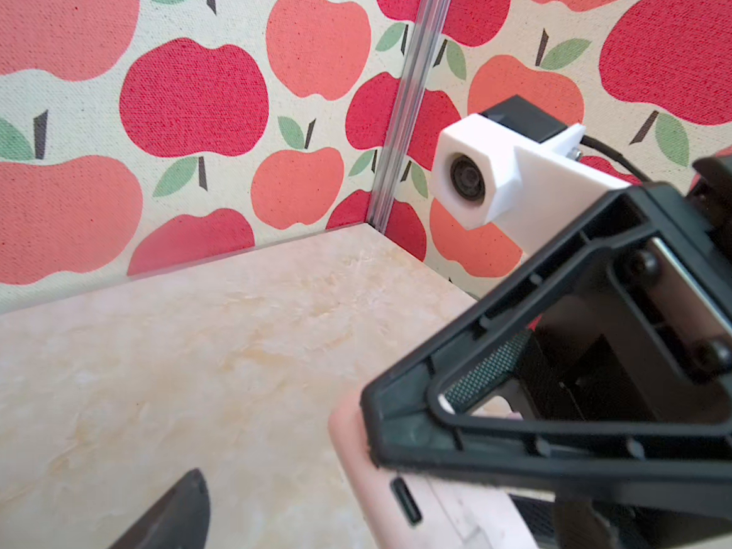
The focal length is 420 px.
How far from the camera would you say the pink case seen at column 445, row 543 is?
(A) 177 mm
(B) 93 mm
B
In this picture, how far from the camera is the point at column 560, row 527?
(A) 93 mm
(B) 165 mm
A
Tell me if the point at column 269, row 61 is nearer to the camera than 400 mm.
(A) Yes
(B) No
B
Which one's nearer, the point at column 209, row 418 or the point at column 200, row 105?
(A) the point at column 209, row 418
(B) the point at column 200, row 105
A
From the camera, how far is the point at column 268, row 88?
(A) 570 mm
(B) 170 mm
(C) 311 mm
A
